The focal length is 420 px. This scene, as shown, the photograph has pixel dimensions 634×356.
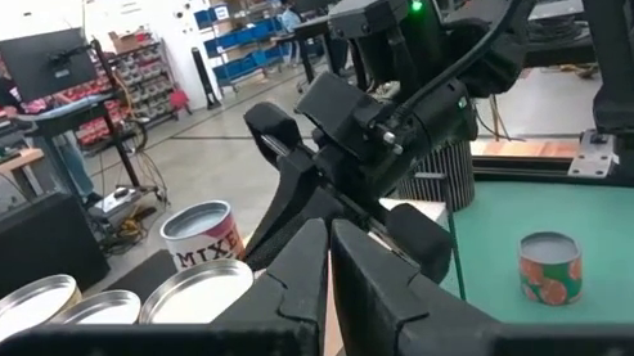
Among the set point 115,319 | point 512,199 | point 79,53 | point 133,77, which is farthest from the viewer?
point 133,77

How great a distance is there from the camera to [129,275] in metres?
2.437

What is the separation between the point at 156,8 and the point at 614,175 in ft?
19.012

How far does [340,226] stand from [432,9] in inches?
9.24

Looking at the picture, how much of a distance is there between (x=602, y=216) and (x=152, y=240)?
2693 mm

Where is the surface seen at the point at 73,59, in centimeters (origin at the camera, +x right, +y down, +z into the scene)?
(-183.4, -89.1, 298.5)

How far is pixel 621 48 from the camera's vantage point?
520 millimetres

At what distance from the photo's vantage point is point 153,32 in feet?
17.516

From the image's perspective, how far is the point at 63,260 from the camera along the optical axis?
7.549 feet

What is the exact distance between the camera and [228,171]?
3.656 metres

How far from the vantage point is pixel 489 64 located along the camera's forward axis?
315 millimetres

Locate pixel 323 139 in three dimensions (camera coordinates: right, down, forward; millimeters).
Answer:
(4, -27, 293)

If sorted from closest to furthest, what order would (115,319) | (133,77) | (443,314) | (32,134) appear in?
1. (443,314)
2. (115,319)
3. (32,134)
4. (133,77)

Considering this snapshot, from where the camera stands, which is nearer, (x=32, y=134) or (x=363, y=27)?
(x=363, y=27)

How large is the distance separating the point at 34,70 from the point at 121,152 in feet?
3.372

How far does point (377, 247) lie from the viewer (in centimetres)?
8.8

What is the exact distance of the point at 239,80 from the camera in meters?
5.786

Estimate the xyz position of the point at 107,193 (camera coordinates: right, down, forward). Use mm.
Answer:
(-1825, 135, 3508)

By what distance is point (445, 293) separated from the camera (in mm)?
69

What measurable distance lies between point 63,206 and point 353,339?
8.632 ft

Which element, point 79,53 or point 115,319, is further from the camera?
point 79,53

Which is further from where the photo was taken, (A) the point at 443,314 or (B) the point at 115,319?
(B) the point at 115,319

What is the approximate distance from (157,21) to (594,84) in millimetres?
4956
